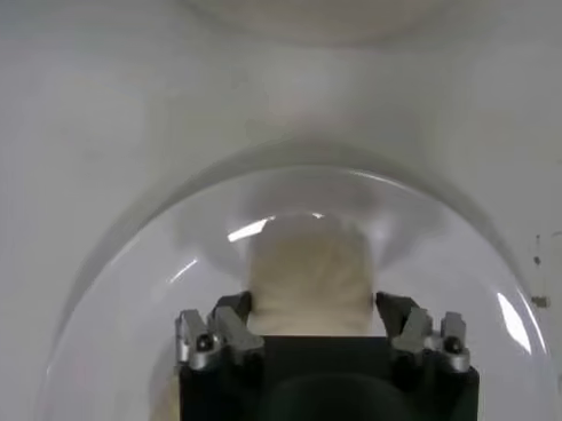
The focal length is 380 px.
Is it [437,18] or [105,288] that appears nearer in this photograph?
[105,288]

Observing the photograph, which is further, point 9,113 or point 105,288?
point 9,113

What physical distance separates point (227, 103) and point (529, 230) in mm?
235

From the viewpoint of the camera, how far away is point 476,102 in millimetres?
267

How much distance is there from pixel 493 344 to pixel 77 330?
26.9 cm

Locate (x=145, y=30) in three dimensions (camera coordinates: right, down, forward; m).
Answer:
(-0.091, -0.122, 0.257)

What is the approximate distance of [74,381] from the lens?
22.7cm

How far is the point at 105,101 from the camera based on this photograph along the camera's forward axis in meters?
0.253

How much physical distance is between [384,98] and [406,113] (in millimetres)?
20

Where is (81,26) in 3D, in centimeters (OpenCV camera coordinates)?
(-13.3, -12.3, 25.5)

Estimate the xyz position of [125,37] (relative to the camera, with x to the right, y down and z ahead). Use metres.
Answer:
(-0.104, -0.117, 0.256)

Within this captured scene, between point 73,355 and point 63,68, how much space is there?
0.599 ft

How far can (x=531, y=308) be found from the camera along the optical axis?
0.854 feet

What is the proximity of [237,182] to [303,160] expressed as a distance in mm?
55

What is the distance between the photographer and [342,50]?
0.866 feet

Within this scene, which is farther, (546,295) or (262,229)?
(546,295)

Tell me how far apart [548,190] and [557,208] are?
0.050ft

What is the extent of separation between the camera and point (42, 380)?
0.783 ft

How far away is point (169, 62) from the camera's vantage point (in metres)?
0.257

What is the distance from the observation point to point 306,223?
0.238 meters

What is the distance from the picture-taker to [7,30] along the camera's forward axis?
0.253 m
